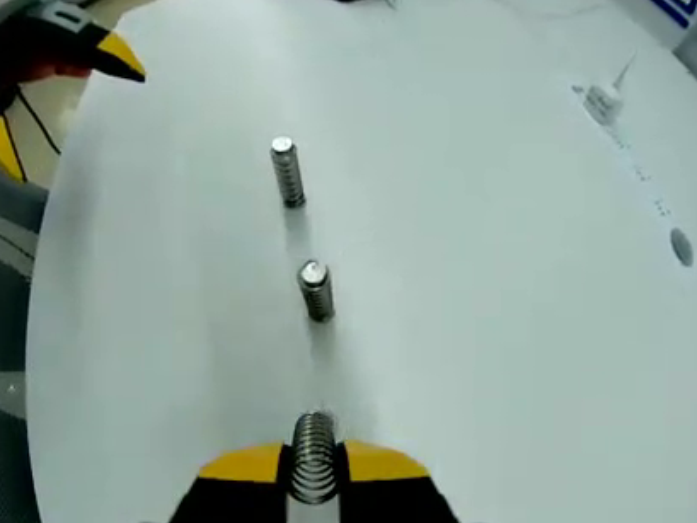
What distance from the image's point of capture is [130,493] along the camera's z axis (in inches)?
6.18

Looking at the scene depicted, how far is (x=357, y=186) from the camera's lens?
253mm

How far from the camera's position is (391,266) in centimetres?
22.6

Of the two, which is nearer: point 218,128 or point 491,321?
point 491,321

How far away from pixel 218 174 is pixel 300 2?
330mm

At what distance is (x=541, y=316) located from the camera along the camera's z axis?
211 millimetres

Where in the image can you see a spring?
[312, 452]

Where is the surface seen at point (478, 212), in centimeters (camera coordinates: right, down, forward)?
(9.3, -3.6, 24.5)

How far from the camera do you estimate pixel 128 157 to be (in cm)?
27.4

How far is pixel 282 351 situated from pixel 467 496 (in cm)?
14.0

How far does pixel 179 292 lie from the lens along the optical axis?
0.712 ft

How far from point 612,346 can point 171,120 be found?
417 millimetres

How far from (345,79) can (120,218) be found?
0.780 ft

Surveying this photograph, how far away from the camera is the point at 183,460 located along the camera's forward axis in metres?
0.170

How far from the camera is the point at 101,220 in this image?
24.4cm

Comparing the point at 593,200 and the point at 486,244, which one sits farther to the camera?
the point at 593,200

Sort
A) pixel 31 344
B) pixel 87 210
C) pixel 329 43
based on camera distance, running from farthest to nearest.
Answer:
pixel 329 43, pixel 87 210, pixel 31 344

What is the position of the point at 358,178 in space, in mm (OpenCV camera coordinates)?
(8, -61, 256)
